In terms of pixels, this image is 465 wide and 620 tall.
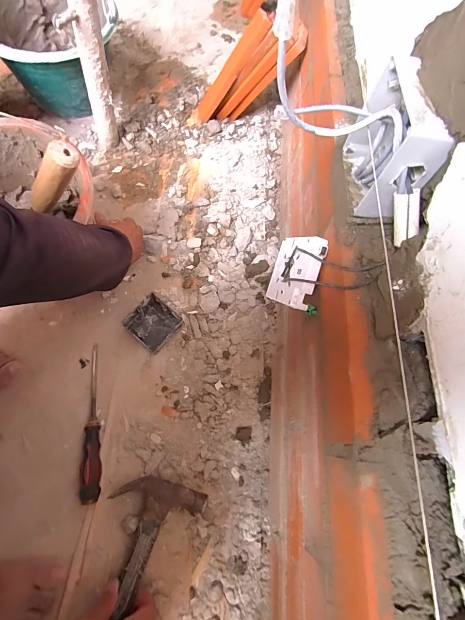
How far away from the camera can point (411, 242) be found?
0.28 m

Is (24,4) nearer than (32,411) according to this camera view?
No

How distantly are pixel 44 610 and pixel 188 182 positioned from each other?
28.84 inches

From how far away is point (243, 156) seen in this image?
28.69 inches

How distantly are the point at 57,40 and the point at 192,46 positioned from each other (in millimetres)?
378

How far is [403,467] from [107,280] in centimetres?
36.7

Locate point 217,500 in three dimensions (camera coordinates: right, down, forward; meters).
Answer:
(-0.023, 0.276, 0.469)

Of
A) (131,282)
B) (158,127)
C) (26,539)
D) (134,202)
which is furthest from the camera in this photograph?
(158,127)

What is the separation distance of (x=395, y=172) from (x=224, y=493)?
0.46 metres

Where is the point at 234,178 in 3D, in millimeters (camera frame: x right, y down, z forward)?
(3, -305, 703)

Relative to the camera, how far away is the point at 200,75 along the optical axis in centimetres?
83.3

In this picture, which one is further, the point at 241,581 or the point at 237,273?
the point at 237,273

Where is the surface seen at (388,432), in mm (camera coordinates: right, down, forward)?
(122, 96, 257)

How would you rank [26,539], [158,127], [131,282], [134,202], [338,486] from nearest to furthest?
1. [338,486]
2. [26,539]
3. [131,282]
4. [134,202]
5. [158,127]

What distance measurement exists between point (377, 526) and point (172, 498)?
0.943 feet

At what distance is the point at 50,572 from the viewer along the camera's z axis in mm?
407

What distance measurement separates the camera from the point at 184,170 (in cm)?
69.8

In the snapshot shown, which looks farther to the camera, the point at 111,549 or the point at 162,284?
the point at 162,284

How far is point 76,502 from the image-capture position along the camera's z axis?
446mm

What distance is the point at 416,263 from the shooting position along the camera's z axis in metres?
0.27

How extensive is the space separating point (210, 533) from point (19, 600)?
241 mm

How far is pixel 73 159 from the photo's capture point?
30.5 centimetres

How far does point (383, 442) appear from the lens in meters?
0.26
